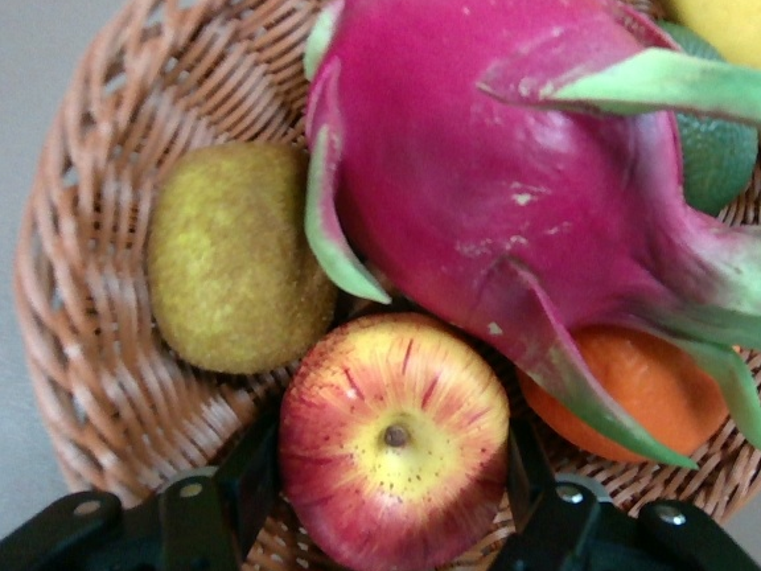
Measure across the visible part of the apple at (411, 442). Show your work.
Real size ~ 6.2 cm
Endpoints: (279, 442), (506, 442)
Size in the image = 506 - 279 = 227 px
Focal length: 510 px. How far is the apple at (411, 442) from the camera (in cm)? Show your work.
Depth = focal length * real size / size in the image = 510 * 6.2 / 227 = 13.9 cm
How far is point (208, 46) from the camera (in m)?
0.148
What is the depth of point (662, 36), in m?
0.147
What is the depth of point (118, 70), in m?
0.132
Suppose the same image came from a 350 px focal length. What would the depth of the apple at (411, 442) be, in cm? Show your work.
Depth = focal length * real size / size in the image = 350 * 6.2 / 227 = 9.6 cm
